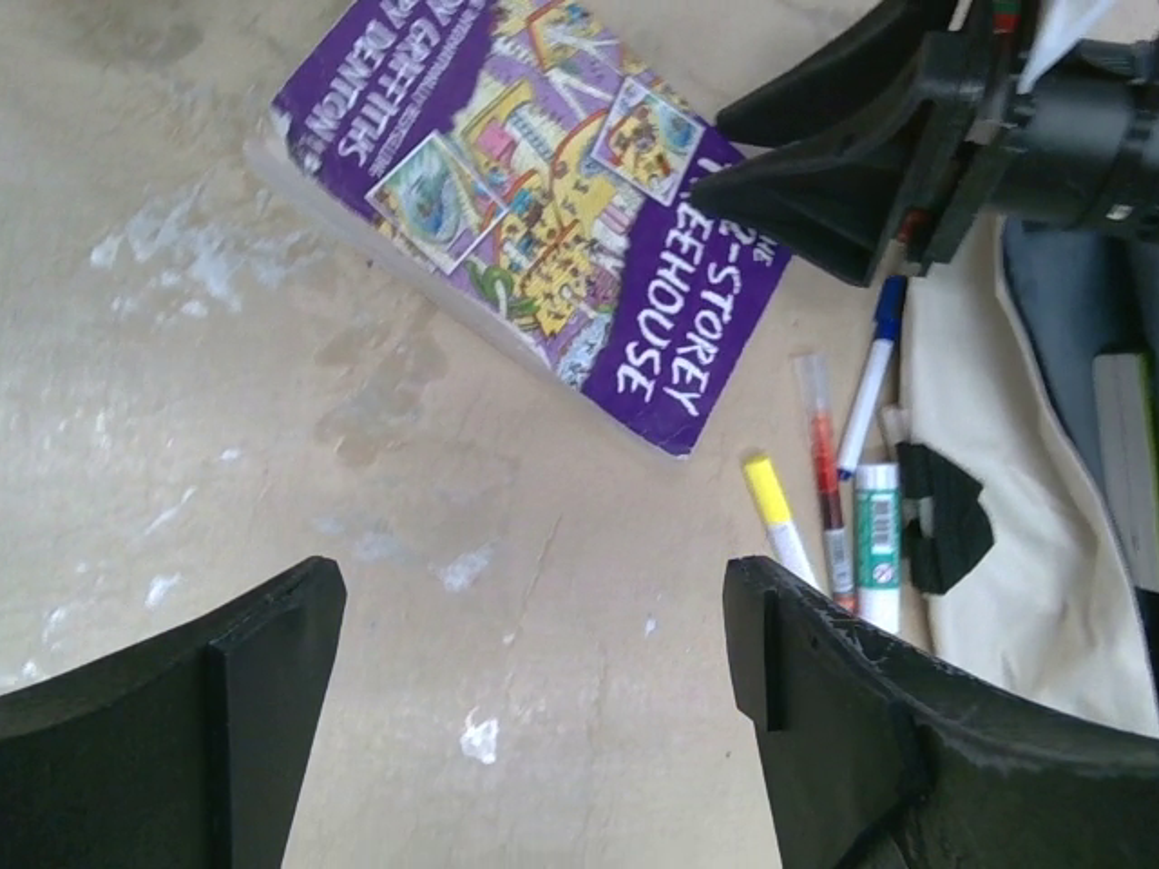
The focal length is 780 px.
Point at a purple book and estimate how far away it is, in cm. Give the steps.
Pixel: (489, 131)
Edge pixels: (456, 312), (638, 59)
Apparent size = √((638 - 456)² + (312 - 59)²) = 312 px
Real size ≈ 12.7 cm
Depth = focal length × real size / apparent size = 780 × 12.7 / 312 = 31.8 cm
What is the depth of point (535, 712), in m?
0.320
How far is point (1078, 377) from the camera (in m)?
0.420
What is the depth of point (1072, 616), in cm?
35.6
